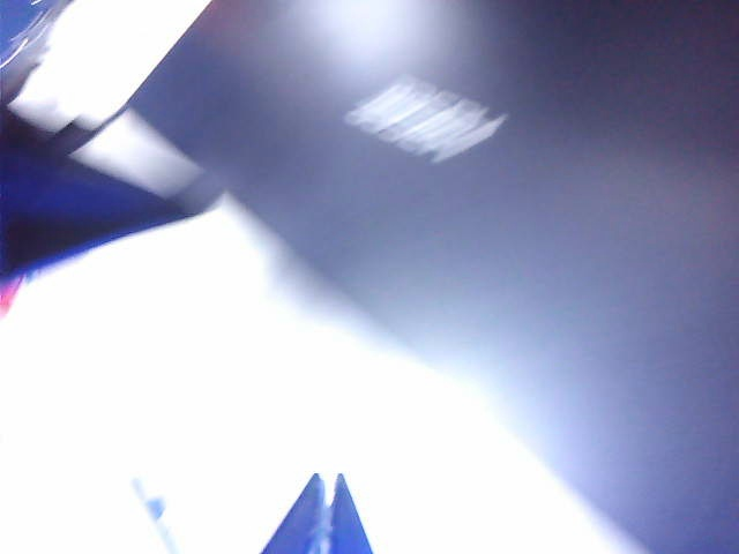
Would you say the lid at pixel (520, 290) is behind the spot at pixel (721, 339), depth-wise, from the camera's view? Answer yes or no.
yes

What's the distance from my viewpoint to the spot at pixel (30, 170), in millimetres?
191 mm

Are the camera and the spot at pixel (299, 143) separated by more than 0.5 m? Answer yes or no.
no

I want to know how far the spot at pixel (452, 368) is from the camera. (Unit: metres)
0.154 m

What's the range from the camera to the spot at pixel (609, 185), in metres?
0.151 m

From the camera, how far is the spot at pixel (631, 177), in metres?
0.149 m

